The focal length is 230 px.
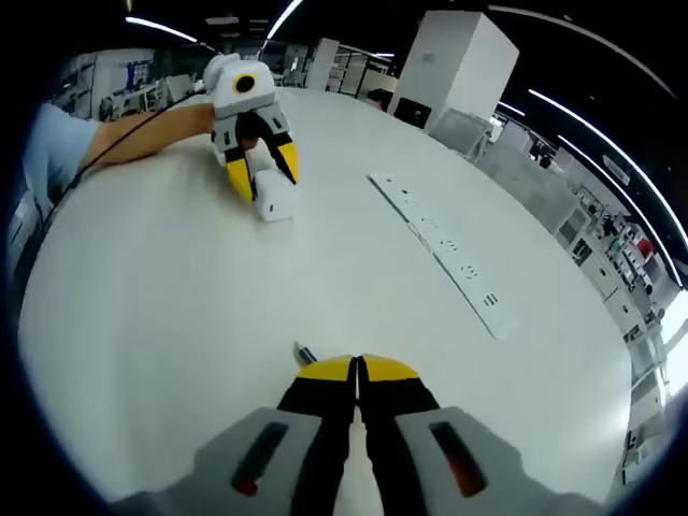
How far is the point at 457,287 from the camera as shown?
221 millimetres

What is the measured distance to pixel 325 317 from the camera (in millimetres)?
159

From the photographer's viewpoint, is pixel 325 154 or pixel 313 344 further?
pixel 325 154

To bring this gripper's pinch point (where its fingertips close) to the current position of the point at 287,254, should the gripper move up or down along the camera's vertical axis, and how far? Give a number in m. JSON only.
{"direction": "up", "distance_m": 0.059}

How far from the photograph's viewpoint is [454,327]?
18.3cm

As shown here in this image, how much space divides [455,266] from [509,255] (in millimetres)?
155

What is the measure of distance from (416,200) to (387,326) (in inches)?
8.87

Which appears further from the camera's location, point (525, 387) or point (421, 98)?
point (421, 98)

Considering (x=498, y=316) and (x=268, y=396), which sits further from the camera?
(x=498, y=316)

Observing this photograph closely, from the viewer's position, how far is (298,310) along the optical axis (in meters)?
0.16

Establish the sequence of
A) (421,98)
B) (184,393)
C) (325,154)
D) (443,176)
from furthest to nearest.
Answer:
(421,98) > (443,176) > (325,154) > (184,393)

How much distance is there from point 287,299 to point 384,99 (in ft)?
12.72

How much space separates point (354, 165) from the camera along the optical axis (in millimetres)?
372

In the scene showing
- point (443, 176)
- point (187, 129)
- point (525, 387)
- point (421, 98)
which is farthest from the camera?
point (421, 98)

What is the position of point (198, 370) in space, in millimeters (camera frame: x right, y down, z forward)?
(-98, 70, 102)

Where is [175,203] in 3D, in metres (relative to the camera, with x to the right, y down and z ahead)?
(-0.206, -0.062, 0.192)

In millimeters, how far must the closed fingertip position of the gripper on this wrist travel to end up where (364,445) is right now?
63

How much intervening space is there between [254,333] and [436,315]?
149 mm

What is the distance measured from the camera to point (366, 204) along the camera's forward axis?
284 mm

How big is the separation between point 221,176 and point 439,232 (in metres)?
0.30

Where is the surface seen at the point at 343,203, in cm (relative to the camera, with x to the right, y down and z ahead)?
(-1.6, -6.6, 27.1)

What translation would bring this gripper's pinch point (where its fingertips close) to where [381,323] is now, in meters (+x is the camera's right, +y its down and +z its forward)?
(0.007, -0.006, 0.041)

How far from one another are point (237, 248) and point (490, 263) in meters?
0.30

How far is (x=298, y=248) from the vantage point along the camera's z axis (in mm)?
199

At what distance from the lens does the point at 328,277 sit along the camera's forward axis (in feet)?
0.61

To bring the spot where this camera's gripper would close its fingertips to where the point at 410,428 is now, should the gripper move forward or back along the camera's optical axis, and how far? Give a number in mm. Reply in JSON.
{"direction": "back", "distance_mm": 76}

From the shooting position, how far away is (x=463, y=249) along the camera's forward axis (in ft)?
0.90
